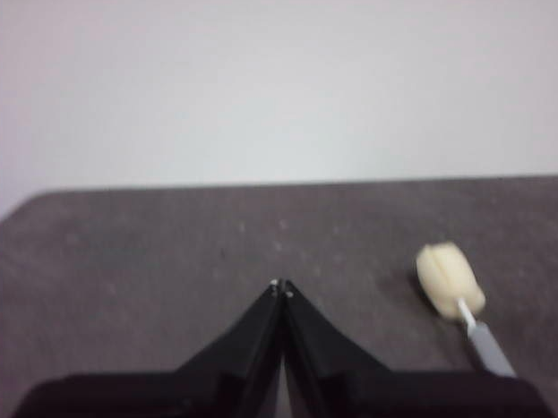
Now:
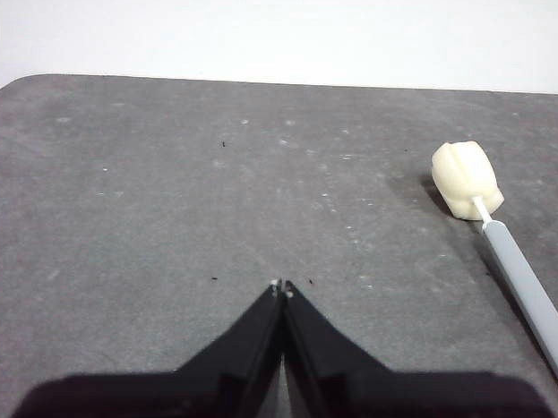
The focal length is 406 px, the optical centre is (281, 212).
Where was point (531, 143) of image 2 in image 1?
[511, 232]
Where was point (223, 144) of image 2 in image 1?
[222, 253]
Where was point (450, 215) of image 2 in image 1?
[438, 317]
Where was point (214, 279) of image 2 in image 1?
hidden
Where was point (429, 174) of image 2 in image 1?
[415, 273]
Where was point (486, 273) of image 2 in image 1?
hidden
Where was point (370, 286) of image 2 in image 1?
hidden
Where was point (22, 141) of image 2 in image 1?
[35, 265]
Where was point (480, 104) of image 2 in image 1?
[460, 193]
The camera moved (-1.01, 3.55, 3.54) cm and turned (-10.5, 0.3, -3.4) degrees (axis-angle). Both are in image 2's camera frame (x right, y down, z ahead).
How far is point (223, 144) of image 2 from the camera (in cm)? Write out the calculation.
In image 1: (222, 253)
Lens distortion: small
With the camera's turn undone = (222, 253) rotated by (10.5, -0.3, 3.4) degrees = (220, 175)
Shift in y = 175 − 144 = 31 px
Pixels from centre = 175 − 212 = -37 px
Depth = (focal length × move down − pixels from centre × move ahead) / shift = (406 × 3.55 − (-37) × 3.54) / 31 = (1441.3 − (-130.98)) / 31 = 1572.28 / 31 = 50.7 cm
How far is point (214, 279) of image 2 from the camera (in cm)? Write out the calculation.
In image 1: hidden, so can't triangulate
Estimated depth ≈ 30.3 cm
